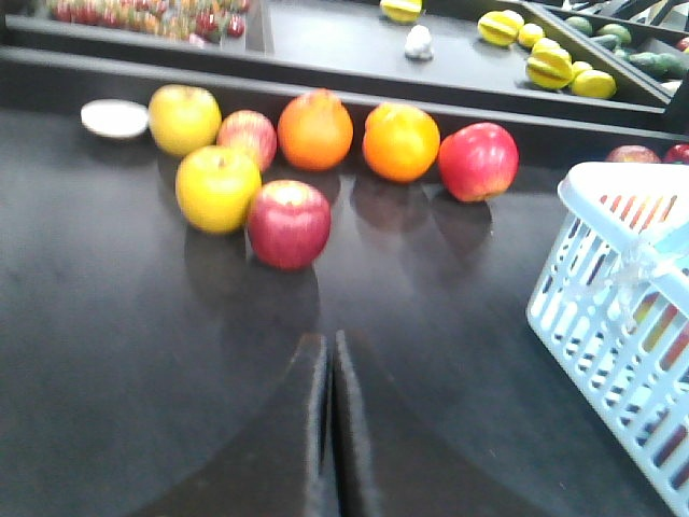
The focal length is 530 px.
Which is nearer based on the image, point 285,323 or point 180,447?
point 180,447

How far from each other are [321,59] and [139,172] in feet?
1.74

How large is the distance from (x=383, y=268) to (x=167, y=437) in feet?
0.89

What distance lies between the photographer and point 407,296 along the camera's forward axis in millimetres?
513

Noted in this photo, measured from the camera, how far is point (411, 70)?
106.5 centimetres

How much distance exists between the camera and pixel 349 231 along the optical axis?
58.9 cm

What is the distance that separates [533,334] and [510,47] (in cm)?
104.8

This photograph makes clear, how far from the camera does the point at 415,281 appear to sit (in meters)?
0.54

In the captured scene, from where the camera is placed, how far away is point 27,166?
0.58 meters

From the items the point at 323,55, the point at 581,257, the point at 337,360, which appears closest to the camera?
the point at 337,360

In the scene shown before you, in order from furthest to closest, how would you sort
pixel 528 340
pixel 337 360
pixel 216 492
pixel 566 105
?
pixel 566 105 → pixel 528 340 → pixel 337 360 → pixel 216 492

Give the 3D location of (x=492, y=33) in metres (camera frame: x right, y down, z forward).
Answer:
(0.408, -0.498, 1.320)

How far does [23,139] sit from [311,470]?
66.5 cm

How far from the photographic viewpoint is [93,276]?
18.12 inches

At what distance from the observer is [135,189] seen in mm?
579

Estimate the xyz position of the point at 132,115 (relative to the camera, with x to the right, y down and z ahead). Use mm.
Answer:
(-234, -143, 642)

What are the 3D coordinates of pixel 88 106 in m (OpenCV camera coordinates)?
(-0.299, -0.161, 0.670)

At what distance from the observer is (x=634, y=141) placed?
0.81 metres

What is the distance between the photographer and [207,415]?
0.37 meters

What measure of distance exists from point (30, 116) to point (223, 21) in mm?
492

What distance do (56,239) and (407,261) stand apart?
1.119 feet

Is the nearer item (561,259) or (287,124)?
(561,259)

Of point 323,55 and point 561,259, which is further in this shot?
point 323,55
